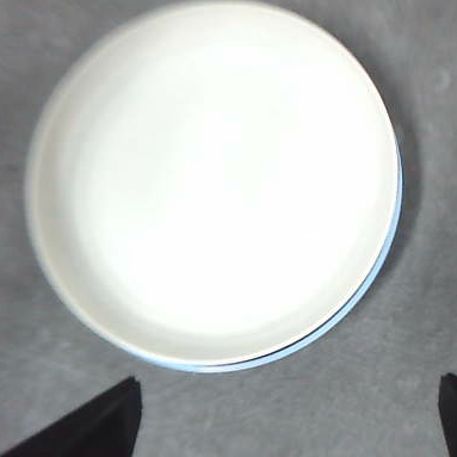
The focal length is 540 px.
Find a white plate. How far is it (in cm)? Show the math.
Location: (212, 175)
Edges: (26, 185), (400, 185)
Size in pixels = 400 - 26 = 374 px
Physical size ~ 21.7 cm
Depth = focal length * physical size / size in pixels = 540 * 21.7 / 374 = 31.3 cm
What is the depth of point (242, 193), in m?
0.320
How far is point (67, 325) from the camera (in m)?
0.327
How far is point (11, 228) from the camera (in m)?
0.345
